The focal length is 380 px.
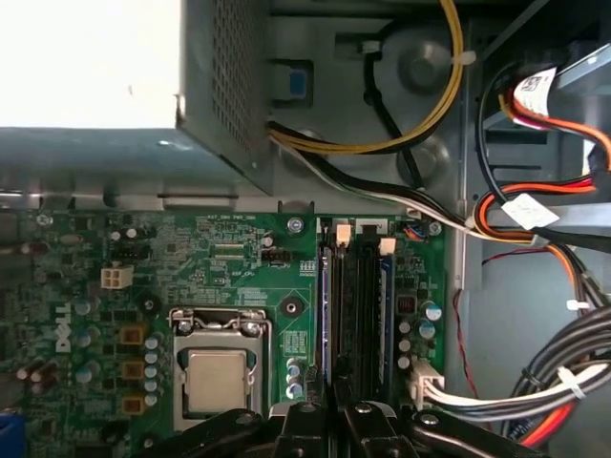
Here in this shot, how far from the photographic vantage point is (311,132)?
0.21 m

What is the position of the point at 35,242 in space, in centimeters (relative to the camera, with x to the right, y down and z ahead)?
(-14.1, 0.5, 19.7)

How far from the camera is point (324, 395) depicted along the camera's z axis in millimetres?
128

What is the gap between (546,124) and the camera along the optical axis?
13.5 centimetres

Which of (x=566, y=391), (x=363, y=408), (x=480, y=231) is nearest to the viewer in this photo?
(x=363, y=408)

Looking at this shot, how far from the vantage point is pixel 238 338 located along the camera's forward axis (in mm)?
194

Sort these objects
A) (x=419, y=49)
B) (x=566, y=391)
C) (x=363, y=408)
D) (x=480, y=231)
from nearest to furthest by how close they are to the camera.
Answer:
(x=363, y=408) < (x=566, y=391) < (x=480, y=231) < (x=419, y=49)

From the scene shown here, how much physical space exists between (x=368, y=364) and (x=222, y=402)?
7.7 cm

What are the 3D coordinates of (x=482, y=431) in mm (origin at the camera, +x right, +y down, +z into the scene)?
(46, 51, 97)

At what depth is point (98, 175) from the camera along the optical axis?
0.12 m

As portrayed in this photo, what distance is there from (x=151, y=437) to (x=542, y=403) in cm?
18.7

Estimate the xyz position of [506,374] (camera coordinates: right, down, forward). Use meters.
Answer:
(0.116, 0.081, 0.215)

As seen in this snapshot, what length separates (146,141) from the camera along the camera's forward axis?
66mm

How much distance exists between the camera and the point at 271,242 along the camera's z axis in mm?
196

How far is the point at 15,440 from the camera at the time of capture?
19.5 centimetres

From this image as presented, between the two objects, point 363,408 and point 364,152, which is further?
point 364,152

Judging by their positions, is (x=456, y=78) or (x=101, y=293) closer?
(x=456, y=78)

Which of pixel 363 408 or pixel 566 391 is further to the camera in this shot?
pixel 566 391

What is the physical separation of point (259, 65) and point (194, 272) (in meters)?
0.11

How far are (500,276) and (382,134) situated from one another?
10.4 cm

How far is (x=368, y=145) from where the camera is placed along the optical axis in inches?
6.72

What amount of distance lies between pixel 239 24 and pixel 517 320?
208 mm

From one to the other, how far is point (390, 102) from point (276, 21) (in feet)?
0.25
